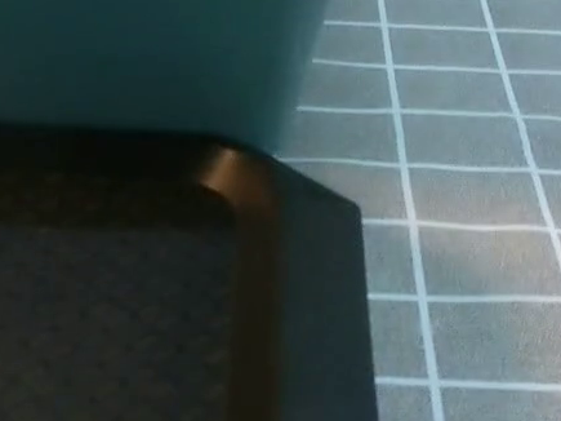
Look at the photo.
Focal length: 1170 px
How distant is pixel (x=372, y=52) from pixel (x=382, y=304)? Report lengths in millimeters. 171 mm
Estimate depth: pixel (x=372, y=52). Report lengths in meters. 0.496 m
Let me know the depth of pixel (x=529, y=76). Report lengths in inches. 18.8 in
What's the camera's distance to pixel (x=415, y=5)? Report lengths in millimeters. 535 mm
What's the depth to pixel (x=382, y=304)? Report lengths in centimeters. 35.4 cm
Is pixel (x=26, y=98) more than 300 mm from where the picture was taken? yes
